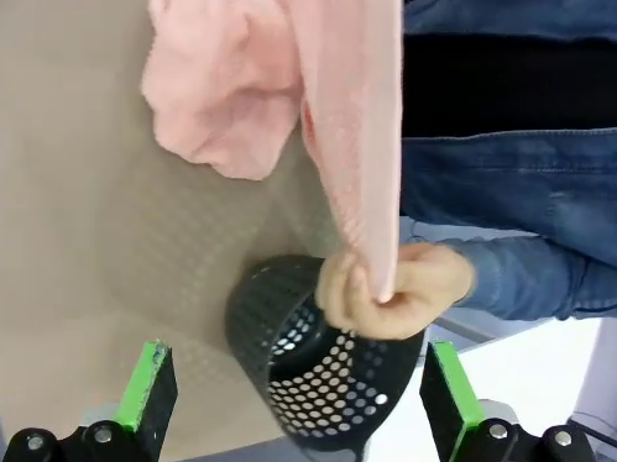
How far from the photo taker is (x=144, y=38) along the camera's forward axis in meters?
0.524

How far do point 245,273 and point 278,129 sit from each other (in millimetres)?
219

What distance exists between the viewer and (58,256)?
51.1 centimetres

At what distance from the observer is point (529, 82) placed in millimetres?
486

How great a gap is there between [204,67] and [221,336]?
38.8cm

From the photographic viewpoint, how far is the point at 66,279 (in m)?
0.520

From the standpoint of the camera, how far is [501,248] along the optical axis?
0.428 meters

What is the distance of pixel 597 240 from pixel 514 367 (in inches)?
33.47

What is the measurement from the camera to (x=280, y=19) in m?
0.509

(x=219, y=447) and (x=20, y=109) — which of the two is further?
(x=219, y=447)

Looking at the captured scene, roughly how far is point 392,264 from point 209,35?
0.352 metres

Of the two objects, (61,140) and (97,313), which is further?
(97,313)

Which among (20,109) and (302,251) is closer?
(20,109)

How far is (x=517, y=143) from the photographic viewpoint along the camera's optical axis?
0.509m

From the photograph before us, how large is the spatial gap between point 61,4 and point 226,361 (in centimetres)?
56.6

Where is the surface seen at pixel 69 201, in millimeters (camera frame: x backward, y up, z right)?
(-509, 38, -300)

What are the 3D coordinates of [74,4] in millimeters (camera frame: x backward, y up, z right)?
(-466, 293, -294)

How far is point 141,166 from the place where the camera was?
1.810 ft

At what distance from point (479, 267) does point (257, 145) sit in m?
0.370

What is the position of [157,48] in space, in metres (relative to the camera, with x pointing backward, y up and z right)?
(-0.491, 0.222, -0.180)

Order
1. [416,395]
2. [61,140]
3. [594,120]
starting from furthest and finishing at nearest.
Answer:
[416,395], [61,140], [594,120]

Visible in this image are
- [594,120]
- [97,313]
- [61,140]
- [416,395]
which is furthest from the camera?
[416,395]

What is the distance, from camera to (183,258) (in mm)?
601
